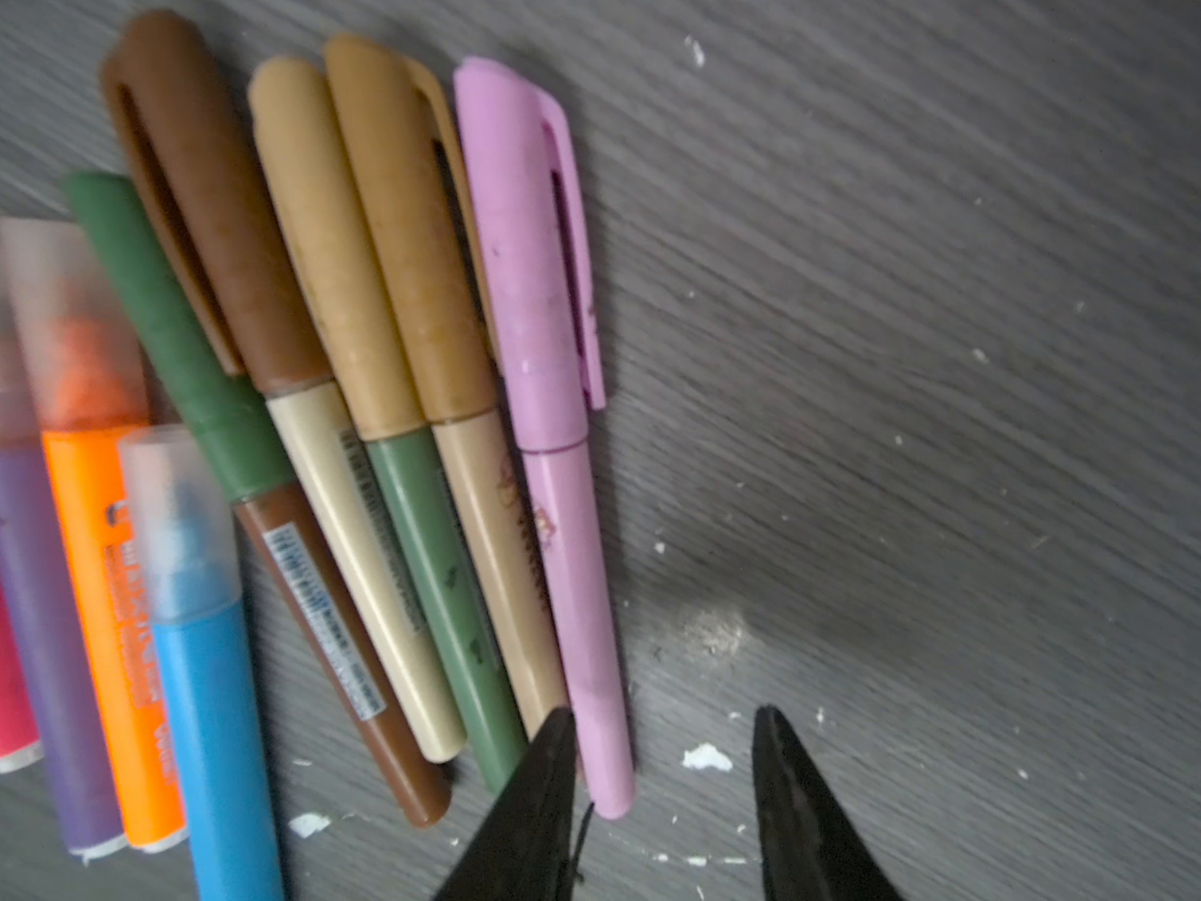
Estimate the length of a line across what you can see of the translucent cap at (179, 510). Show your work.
Real size ~ 3.8 cm
Edge pixels: (162, 426), (201, 617)
Size in pixels = sqrt((201 - 162)**2 + (617 - 426)**2) = 195 px
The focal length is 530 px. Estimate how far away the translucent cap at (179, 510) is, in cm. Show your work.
Distance = focal length * real size / size in pixels = 530 * 3.8 / 195 = 10.3 cm
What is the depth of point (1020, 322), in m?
0.09
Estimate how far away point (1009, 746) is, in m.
0.11
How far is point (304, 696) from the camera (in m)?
0.13
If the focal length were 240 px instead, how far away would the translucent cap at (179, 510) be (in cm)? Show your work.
Distance = focal length * real size / size in pixels = 240 * 3.8 / 195 = 4.7 cm
